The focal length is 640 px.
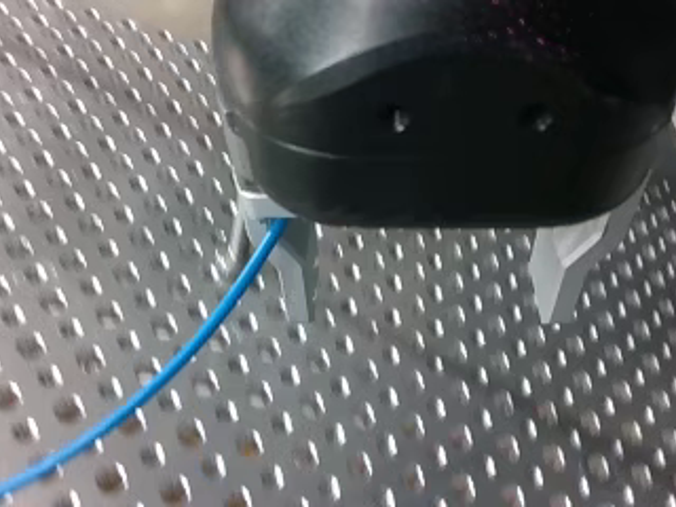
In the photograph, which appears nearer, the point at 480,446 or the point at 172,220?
the point at 480,446

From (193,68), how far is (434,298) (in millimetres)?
188

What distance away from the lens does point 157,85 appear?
34.4cm

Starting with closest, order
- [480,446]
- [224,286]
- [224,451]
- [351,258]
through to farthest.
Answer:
[224,451] → [480,446] → [224,286] → [351,258]

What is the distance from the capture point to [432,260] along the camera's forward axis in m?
0.312

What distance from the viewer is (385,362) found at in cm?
26.3

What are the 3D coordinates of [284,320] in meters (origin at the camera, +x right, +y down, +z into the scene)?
(-0.022, 0.027, 0.265)

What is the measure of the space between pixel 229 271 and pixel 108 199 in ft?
0.207

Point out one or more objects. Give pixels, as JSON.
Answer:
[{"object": "cable", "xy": [167, 374]}]

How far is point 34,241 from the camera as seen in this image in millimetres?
261

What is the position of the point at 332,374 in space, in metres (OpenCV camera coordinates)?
(-0.002, 0.048, 0.253)

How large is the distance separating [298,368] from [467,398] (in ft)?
0.233

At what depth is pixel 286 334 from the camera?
0.260m

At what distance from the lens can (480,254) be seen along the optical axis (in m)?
0.321

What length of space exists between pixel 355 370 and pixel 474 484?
63 millimetres

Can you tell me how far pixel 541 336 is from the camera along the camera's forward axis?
0.296m

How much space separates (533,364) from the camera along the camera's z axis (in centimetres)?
28.2

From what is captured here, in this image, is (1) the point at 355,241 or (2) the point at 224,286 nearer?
(2) the point at 224,286
